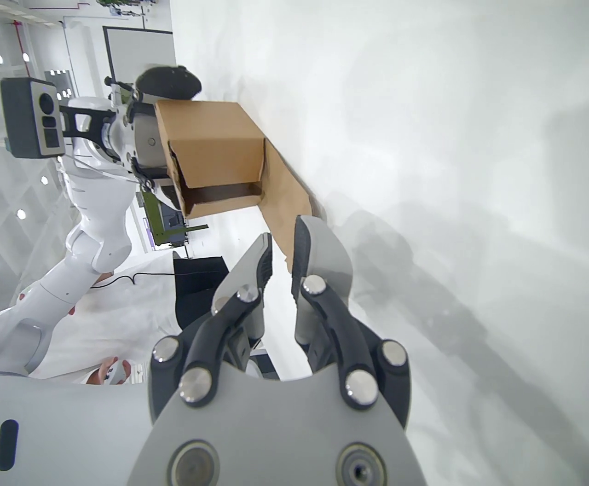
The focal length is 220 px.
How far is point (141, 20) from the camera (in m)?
3.77
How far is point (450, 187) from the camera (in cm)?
7.4
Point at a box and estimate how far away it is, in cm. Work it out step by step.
Location: (222, 162)
Opposite edges: (185, 217), (273, 146)
Size in the image = √((273 - 185)² + (217 - 146)²) = 113 px
Actual size ≈ 9.9 cm
Depth = focal length × actual size / size in the image = 220 × 9.9 / 113 = 19.3 cm
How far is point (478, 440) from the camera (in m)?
0.08
